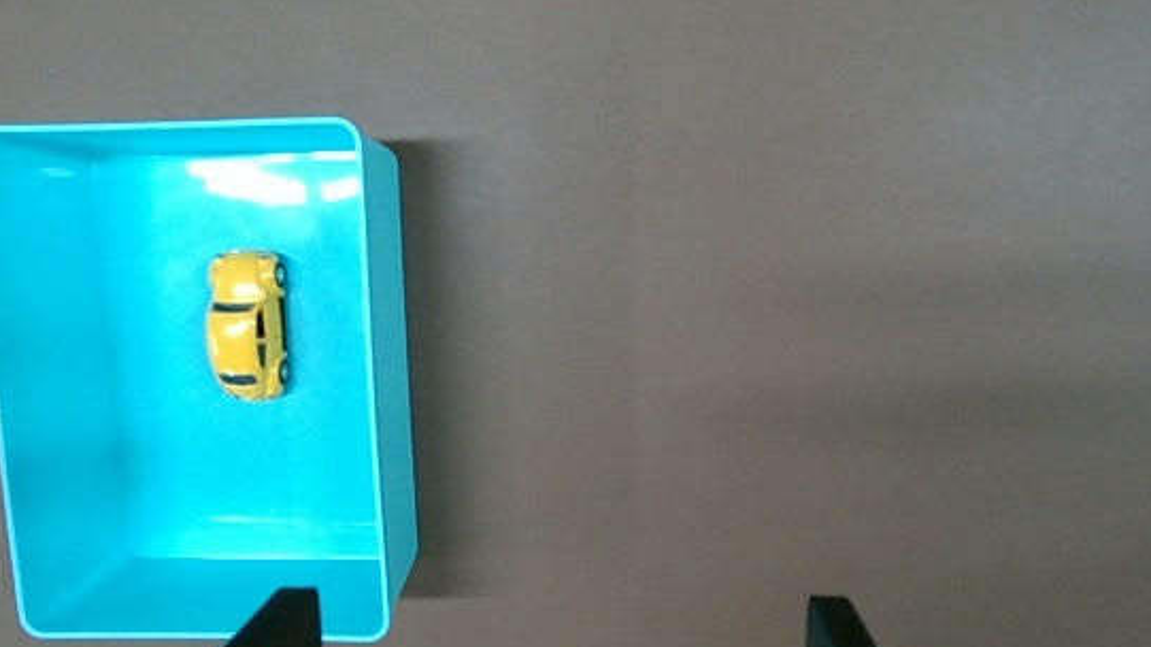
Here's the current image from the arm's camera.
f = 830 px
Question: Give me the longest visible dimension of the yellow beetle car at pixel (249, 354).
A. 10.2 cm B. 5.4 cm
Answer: A

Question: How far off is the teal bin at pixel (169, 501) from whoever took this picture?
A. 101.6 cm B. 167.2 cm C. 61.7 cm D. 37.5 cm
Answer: C

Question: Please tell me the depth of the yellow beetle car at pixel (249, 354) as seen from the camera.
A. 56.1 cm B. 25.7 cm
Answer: A

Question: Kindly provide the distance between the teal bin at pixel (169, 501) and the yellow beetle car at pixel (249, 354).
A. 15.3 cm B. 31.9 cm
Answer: A

